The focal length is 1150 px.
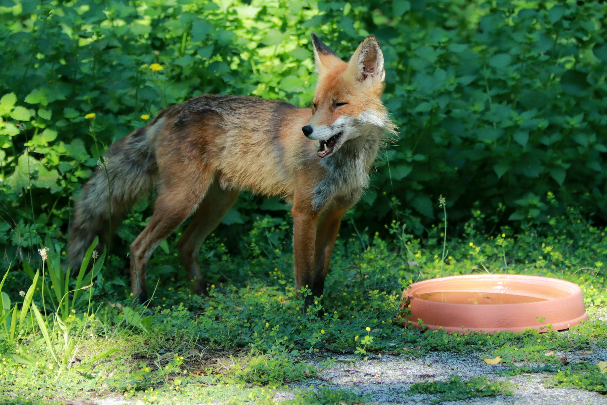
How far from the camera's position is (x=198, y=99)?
9.51 m

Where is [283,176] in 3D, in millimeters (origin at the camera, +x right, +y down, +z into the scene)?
(-154, -206, 8930)

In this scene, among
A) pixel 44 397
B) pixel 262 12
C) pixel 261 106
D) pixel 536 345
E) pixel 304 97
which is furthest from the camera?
pixel 262 12

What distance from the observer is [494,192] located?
487 inches

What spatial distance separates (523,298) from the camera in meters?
8.81

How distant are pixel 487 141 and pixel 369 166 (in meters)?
3.46

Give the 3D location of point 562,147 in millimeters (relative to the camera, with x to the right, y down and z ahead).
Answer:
(2860, -608, 12664)

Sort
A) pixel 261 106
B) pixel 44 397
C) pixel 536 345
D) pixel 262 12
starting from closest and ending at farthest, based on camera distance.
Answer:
pixel 44 397 < pixel 536 345 < pixel 261 106 < pixel 262 12

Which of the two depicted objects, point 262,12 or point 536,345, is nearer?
point 536,345

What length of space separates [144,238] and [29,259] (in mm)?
1147

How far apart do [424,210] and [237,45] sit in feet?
8.35

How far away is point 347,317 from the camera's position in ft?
27.2

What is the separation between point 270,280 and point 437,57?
3.00 meters

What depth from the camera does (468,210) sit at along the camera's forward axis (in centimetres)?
1305

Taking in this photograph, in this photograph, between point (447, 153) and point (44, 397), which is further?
point (447, 153)

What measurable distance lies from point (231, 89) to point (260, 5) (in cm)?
252

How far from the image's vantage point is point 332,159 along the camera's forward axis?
27.3ft

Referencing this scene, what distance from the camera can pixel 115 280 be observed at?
8984mm

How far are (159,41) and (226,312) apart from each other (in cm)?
480

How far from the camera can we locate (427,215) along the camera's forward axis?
11758 millimetres

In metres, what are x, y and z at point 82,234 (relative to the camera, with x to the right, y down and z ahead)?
(-1.80, 0.26, 9.30)

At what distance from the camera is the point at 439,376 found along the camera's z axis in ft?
21.1
